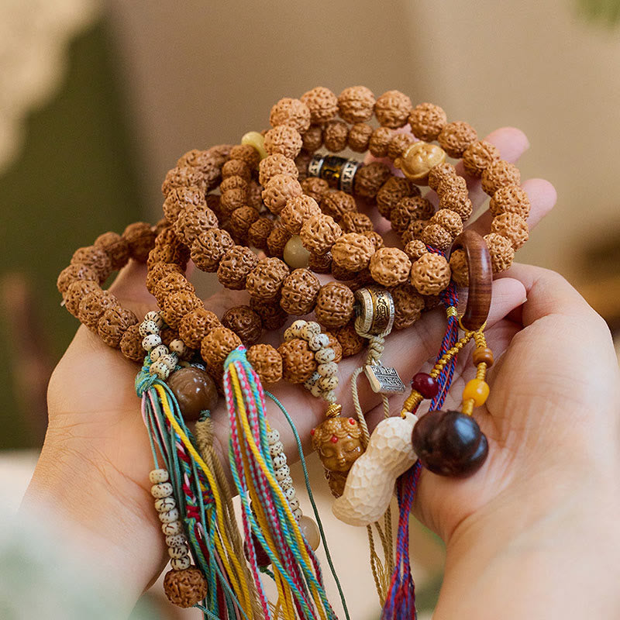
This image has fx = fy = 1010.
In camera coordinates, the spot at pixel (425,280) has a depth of 35.3 cm.
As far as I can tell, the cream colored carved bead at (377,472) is 33.7 cm from the camera.
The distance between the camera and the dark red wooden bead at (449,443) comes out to 31.8 cm.
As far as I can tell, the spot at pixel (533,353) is 34.4 cm from the camera.
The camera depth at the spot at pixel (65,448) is 37.2 cm.
